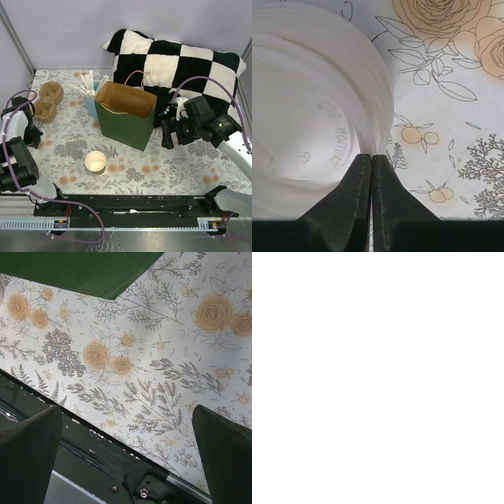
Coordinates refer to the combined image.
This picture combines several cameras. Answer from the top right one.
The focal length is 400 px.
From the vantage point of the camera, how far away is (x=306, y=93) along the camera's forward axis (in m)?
0.153

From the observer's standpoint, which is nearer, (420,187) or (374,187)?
(374,187)

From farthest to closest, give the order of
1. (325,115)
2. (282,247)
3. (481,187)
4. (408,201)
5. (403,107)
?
1. (481,187)
2. (403,107)
3. (325,115)
4. (408,201)
5. (282,247)

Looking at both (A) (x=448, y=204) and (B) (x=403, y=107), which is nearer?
(B) (x=403, y=107)

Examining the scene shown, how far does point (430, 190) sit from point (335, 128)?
10.0cm

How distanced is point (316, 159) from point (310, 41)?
5.0 centimetres

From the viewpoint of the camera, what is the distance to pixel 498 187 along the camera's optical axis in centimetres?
22.9

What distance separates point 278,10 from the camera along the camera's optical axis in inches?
6.61

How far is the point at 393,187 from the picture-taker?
0.108 m

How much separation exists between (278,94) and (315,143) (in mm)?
25

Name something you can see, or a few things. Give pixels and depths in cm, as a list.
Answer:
- top white lid (263, 113): 16.0 cm

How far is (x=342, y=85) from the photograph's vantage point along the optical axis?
0.137 metres

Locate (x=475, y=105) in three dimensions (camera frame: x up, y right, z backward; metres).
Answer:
(0.010, 0.049, -0.199)

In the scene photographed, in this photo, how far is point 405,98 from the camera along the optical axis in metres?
0.202

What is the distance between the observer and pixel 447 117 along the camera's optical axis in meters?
0.206

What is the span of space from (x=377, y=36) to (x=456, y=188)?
104mm

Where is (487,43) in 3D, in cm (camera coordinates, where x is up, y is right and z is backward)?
(3.7, 5.0, -17.8)

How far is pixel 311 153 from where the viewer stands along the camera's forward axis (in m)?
0.167
